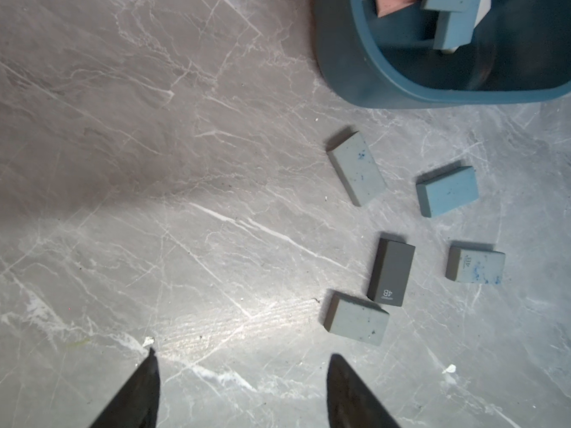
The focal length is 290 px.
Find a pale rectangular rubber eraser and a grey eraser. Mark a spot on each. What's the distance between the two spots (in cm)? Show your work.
Pale rectangular rubber eraser: pixel (473, 266), depth: about 22.5 cm
Grey eraser: pixel (358, 317), depth: about 20.9 cm
Gap in the image plane: about 10.3 cm
Depth gap = 22.5 - 20.9 = 1.6 cm
Distance = sqrt(gap in the image plane^2 + depth gap^2) = sqrt(10.3^2 + 1.6^2) = 10.4 cm
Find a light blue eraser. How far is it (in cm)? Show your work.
Location: (448, 191)
Opposite edges: (419, 203), (475, 181)
Apparent size = sqrt((475 - 419)^2 + (203 - 181)^2) = 60 px
Physical size: about 4.7 cm
Depth = focal length * physical size / apparent size = 290 * 4.7 / 60 = 22.7 cm
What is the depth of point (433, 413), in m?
0.24
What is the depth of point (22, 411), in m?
0.18
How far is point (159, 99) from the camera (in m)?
0.18
